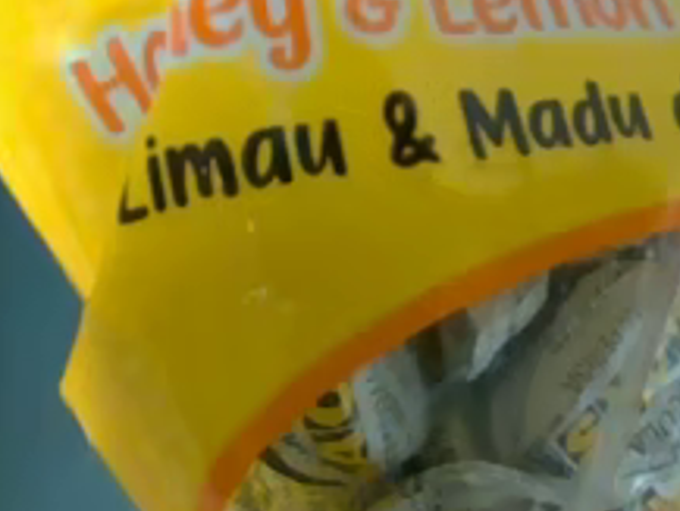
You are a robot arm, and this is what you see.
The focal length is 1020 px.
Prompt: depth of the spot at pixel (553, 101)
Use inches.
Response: Approximately 3.3 inches.

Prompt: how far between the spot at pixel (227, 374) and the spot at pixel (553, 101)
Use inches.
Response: They're about 1.3 inches apart.

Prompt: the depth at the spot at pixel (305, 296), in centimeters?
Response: The spot at pixel (305, 296) sits about 7.7 centimeters away.

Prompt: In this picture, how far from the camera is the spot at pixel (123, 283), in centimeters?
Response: Its depth is about 8.4 centimeters.

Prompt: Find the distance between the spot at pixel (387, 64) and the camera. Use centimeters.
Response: 8.1 centimeters or so.

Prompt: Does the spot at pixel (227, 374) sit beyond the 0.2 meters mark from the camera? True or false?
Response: False

